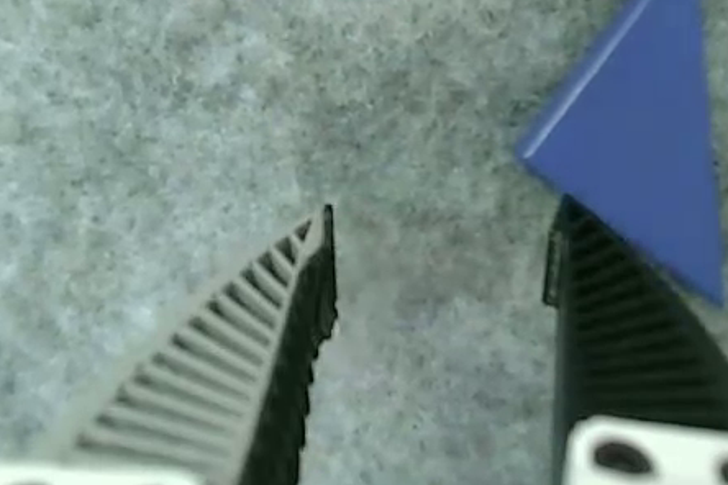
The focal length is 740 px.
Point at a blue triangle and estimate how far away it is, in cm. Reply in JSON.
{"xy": [622, 136], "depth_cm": 13.1}
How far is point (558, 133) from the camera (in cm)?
13.0
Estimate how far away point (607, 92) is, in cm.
13.0
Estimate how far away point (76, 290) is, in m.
0.132
